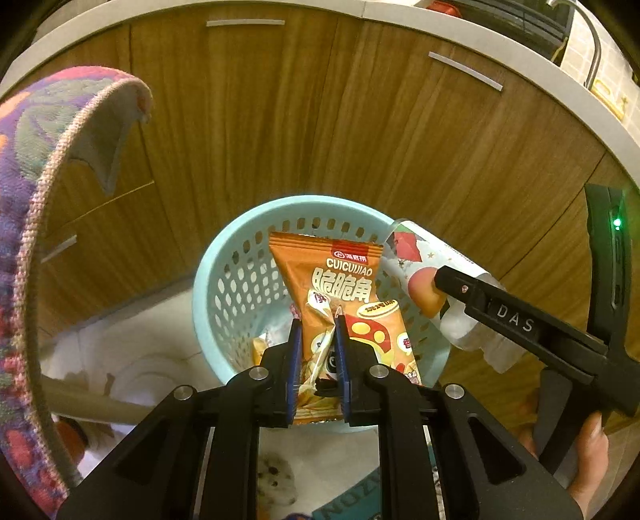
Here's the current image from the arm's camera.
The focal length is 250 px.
I need to know: is the orange snack packet located at [340, 288] nearer the camera than the point at [387, 131] is? Return a boolean.
True
How much distance separates the camera from the point at [301, 317]?
11.7 centimeters
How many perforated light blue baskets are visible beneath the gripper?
One basket.
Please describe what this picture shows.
A black gripper holds an orange snack packet above a light blue perforated basket, in front of wooden cabinets with a patterned fabric at the left.
